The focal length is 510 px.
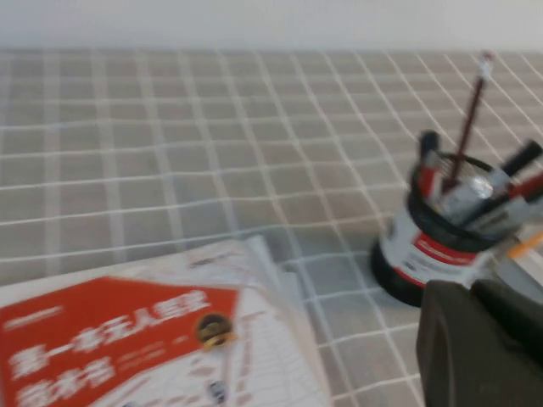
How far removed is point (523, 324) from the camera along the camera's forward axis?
0.091 meters

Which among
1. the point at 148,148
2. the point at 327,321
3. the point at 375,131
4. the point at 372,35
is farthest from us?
the point at 372,35

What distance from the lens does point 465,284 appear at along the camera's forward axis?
1.355 feet

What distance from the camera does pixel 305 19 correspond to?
66.0 cm

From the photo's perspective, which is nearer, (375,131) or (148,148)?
(148,148)

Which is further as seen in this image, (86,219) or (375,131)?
(375,131)

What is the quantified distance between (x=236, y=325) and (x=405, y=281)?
0.148 m

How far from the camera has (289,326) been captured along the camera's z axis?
14.74 inches

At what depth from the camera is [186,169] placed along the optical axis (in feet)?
1.608

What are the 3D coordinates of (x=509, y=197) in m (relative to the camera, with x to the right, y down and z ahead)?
(0.177, -0.009, 0.377)

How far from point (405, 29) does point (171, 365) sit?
1.921 feet

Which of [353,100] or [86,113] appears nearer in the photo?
[86,113]

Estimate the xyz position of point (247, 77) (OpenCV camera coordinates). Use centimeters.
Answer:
(-2.2, -15.9, 61.4)

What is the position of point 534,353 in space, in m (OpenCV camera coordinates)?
(0.041, 0.022, 0.078)

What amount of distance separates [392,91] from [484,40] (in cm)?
23.2

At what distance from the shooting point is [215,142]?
525 millimetres

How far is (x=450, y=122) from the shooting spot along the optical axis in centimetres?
62.6

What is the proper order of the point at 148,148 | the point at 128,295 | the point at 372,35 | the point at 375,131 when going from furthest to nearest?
the point at 372,35 → the point at 375,131 → the point at 148,148 → the point at 128,295

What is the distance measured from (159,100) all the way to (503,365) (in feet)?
1.716

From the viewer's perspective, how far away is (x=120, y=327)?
32.8 centimetres

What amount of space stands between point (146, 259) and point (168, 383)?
0.099 metres

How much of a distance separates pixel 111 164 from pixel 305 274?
0.672 feet

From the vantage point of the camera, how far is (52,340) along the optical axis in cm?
31.5
